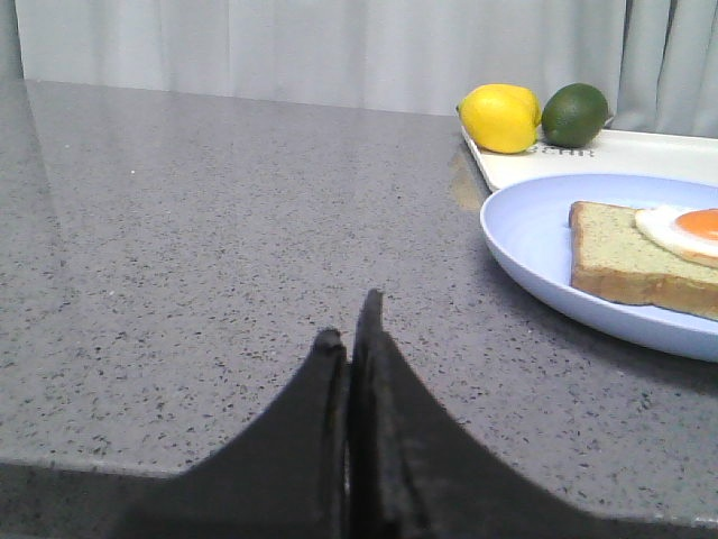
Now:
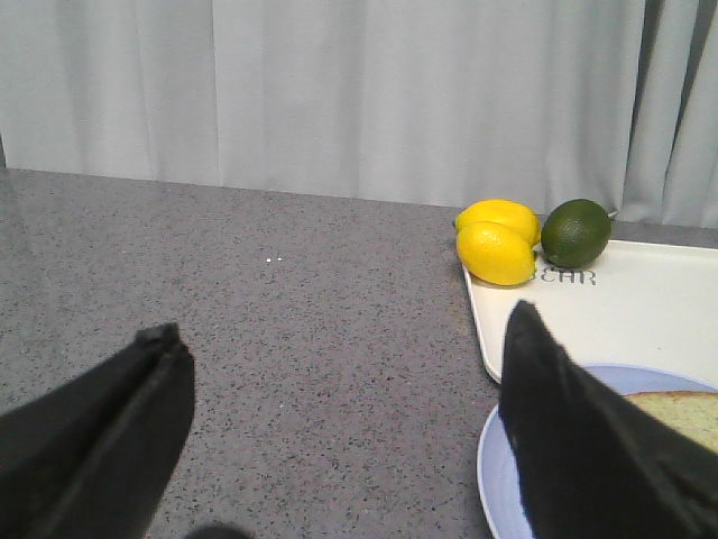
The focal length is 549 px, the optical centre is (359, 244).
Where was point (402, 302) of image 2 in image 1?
[409, 160]
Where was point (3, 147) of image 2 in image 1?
[22, 59]
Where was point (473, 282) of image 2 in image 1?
[477, 150]
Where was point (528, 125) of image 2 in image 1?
[527, 30]
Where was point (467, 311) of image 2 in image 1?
[472, 166]
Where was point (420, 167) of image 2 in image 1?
[423, 76]
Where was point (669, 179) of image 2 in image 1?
[661, 84]
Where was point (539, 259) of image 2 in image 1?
[539, 141]
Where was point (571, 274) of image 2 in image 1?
[570, 151]
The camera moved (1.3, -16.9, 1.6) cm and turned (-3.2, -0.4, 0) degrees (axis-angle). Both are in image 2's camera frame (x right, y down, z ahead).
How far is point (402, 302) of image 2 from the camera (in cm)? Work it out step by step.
Same point in image 1: (409, 160)
Lens distortion: small
Corrected for the turn = (409, 160) rotated by (3.2, 0.4, 0) degrees = (413, 128)
Disparity in y = 128 − 302 = -174 px
Pixels from centre = 128 − 244 = -116 px
Depth = (focal length × move down − pixels from centre × move ahead) / disparity = (549 × (-16.9) − (-116) × 1.6) / (-174) = (-9278.1 − (-185.6)) / (-174) = -9092.5 / (-174) = 52.3 cm
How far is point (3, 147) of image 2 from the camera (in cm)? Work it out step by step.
Same point in image 1: (22, 59)
Lens distortion: small
Corrected for the turn = (22, 59) rotated by (3.2, 0.4, 0) degrees = (20, 25)
Disparity in y = 25 − 147 = -122 px
Pixels from centre = 25 − 244 = -219 px
Depth = (focal length × move down − pixels from centre × move ahead) / disparity = (549 × (-16.9) − (-219) × 1.6) / (-122) = (-9278.1 − (-350.4)) / (-122) = -8927.7 / (-122) = 73.2 cm
